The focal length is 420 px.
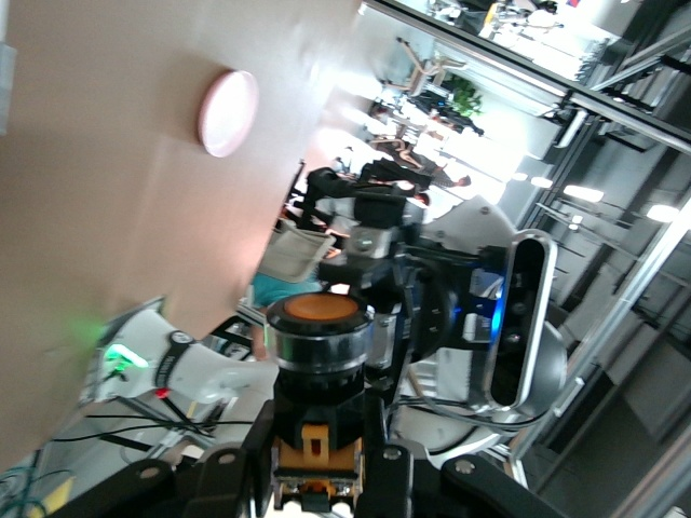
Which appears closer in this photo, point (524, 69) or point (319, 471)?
point (319, 471)

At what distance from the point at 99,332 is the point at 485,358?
2.632 feet

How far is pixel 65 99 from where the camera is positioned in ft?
1.70

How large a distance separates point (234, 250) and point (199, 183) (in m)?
0.41

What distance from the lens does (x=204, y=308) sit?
4.218ft

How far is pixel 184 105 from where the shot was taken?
73.5 centimetres

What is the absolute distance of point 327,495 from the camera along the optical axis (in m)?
0.14

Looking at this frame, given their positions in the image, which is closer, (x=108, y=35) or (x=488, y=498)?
(x=488, y=498)

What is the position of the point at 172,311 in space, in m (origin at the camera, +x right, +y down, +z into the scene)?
(-0.460, 0.124, 1.086)

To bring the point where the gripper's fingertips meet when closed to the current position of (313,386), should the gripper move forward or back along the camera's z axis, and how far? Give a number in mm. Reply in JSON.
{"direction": "back", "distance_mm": 29}

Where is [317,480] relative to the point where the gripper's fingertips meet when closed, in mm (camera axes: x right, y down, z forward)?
(0, 8, -29)

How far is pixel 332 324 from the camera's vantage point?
13.7cm

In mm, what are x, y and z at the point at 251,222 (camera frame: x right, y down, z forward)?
(-307, -128, 1311)

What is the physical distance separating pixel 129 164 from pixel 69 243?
15.4cm

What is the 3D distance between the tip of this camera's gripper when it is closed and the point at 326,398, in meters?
0.04

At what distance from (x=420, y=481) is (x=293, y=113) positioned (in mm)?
1225

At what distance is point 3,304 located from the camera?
0.58m

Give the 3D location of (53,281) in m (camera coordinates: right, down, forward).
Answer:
(-0.459, 0.027, 0.644)

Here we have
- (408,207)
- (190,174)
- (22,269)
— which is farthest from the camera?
(190,174)

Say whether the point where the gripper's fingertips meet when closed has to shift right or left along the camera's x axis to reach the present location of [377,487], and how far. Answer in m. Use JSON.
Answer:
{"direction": "right", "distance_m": 0.017}

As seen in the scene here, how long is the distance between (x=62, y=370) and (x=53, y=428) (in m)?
0.16

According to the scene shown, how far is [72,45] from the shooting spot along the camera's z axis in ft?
1.62

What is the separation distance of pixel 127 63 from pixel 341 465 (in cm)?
64.3

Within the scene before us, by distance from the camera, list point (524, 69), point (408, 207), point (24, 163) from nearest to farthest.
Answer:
point (408, 207) < point (24, 163) < point (524, 69)

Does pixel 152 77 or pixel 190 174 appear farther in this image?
pixel 190 174

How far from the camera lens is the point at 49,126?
513mm

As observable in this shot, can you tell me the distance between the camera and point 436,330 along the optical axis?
264 millimetres
